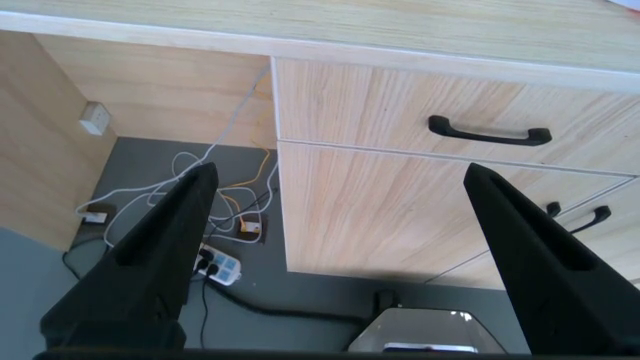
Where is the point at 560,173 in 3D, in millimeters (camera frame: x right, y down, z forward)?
(301, -14, 414)

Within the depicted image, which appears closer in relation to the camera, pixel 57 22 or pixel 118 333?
pixel 118 333

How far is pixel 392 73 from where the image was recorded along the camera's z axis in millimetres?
286

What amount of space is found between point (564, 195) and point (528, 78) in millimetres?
268

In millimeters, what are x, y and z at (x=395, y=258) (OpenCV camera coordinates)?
(182, 179, 800)

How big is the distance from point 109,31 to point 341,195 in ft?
1.129

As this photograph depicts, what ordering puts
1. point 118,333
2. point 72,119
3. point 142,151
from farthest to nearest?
point 142,151
point 72,119
point 118,333

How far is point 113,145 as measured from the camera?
112.9 cm

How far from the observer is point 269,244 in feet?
3.473

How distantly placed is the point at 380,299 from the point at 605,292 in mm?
927

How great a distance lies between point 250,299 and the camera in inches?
38.89

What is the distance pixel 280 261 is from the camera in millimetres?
1042

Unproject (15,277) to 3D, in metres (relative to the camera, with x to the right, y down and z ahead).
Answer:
(-0.882, 0.270, 0.958)

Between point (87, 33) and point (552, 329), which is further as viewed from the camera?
point (87, 33)

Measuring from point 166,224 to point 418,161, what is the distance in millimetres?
357

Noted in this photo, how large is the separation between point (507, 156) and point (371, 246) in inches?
15.53

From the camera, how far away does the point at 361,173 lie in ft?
1.450

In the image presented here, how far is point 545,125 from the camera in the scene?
13.18 inches

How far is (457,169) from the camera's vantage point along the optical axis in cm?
42.1

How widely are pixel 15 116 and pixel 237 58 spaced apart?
54.5 centimetres

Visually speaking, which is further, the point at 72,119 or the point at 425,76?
the point at 72,119

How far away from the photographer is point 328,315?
98.7cm

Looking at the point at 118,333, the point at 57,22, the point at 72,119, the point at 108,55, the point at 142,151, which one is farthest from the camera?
the point at 142,151
